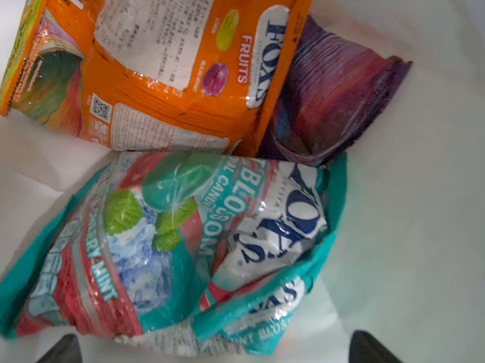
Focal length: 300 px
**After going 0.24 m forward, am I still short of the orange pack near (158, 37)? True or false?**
false

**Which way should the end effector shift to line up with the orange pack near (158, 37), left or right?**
left

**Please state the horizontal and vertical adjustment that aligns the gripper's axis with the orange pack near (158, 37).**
left: 0.030 m, then up: 0.075 m

